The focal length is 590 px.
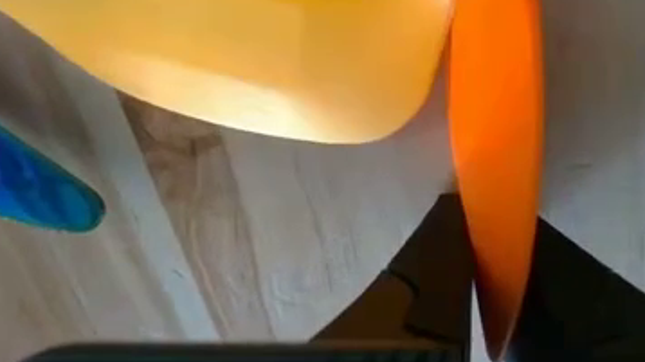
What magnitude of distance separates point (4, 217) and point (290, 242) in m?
0.04

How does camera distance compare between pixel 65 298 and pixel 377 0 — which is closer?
pixel 377 0

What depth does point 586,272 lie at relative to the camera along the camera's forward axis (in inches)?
2.79

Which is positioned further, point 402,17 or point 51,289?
point 51,289

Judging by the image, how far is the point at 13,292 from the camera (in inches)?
4.71

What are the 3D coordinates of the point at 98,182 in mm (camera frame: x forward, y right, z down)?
(105, -37, 0)

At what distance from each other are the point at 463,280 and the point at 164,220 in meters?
0.06

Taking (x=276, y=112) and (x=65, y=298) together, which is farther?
(x=65, y=298)

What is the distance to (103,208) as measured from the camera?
0.344 ft

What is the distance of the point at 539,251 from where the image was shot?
0.08 meters

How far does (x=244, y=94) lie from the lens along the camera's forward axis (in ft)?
0.27

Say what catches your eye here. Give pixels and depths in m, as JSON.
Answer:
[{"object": "orange spatula", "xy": [496, 72], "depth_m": 0.071}, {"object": "yellow spatula", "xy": [233, 29], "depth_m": 0.079}]

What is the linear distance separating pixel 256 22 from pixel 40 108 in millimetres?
43

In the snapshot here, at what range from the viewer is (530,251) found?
74mm

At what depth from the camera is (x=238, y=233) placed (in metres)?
0.11

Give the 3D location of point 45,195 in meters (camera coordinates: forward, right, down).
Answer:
(0.098, -0.042, 0.002)

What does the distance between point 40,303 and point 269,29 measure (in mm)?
75

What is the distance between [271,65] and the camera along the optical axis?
80mm
